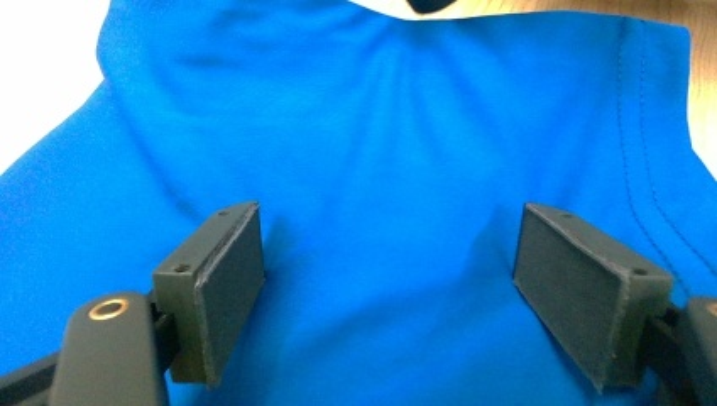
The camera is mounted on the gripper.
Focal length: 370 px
(1) Estimate how far from the lens the point at (247, 19) is. Report lengths in cm. No need to be exact.
Solution: Around 14 cm.
(2) Check: the point at (156, 24) nearer than 9 cm to camera?
Solution: No.
(3) Q: distance between the point at (638, 175) and the point at (384, 176) (cm)? No need to be exact.
Solution: Roughly 9 cm.
